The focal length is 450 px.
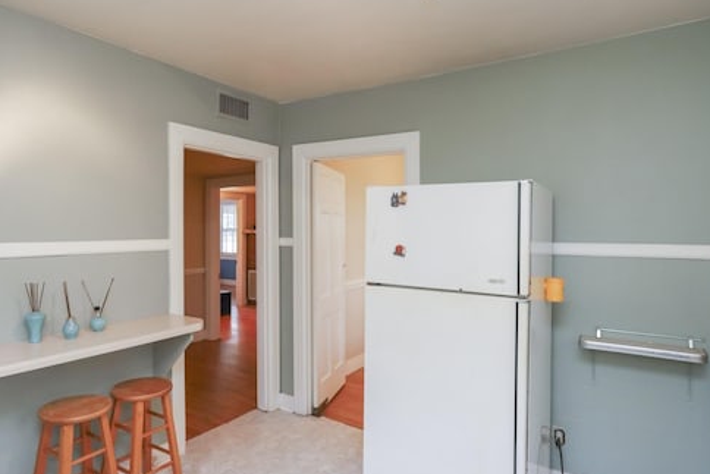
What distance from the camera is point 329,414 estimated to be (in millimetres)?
3570

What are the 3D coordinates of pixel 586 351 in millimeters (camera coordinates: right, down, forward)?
(1235, 616, 2525)

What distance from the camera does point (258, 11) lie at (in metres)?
2.05

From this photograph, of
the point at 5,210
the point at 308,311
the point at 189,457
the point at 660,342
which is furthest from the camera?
the point at 308,311

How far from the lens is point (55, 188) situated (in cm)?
213

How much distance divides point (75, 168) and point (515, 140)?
7.93ft

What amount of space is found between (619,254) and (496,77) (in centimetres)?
121

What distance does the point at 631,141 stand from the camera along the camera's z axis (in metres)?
2.41

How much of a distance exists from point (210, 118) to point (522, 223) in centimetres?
210

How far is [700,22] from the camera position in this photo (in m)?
2.26

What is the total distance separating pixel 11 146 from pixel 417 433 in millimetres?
2303

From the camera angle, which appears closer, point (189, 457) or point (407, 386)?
point (407, 386)

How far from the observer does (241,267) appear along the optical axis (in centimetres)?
916

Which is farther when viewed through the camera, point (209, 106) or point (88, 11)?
point (209, 106)

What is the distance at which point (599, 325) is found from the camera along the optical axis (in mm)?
2491

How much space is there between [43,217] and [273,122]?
6.10ft

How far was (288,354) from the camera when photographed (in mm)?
3574

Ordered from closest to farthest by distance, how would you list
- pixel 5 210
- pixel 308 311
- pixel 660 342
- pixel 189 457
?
pixel 5 210 → pixel 660 342 → pixel 189 457 → pixel 308 311

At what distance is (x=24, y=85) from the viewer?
2.00 meters

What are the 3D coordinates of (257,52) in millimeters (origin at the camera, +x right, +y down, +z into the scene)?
(-560, -1050, 2523)

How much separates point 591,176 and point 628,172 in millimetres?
163

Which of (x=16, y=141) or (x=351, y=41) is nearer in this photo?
(x=16, y=141)

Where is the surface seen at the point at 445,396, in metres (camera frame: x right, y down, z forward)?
(0.40, 0.72, 2.08)
